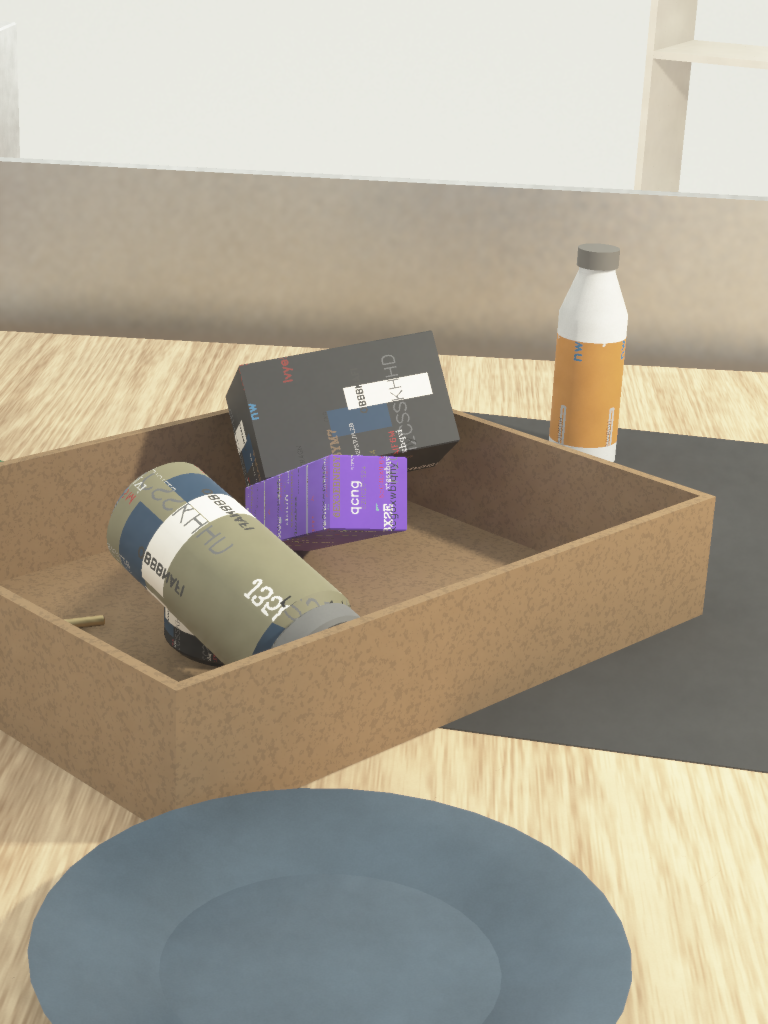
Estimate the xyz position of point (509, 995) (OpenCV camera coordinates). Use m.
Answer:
(0.049, 0.190, 0.722)

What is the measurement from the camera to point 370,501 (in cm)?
96.8

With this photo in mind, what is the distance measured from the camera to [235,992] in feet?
2.359

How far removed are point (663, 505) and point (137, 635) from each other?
0.319 m

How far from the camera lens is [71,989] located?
69.8 centimetres

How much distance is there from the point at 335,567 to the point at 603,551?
197 millimetres

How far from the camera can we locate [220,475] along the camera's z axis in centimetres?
119.1

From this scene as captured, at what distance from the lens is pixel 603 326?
4.277 ft

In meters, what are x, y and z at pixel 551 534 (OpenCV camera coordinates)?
(0.106, 0.014, 1.161)

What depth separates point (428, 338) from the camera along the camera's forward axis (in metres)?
1.137

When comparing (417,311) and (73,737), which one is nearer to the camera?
(73,737)

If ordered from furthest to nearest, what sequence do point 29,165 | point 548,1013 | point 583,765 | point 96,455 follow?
1. point 29,165
2. point 96,455
3. point 583,765
4. point 548,1013

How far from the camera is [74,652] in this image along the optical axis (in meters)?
0.855

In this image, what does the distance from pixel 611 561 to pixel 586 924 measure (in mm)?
298

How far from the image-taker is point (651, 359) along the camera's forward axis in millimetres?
1654

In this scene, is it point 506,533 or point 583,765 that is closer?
point 583,765

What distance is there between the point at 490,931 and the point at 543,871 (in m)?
0.041
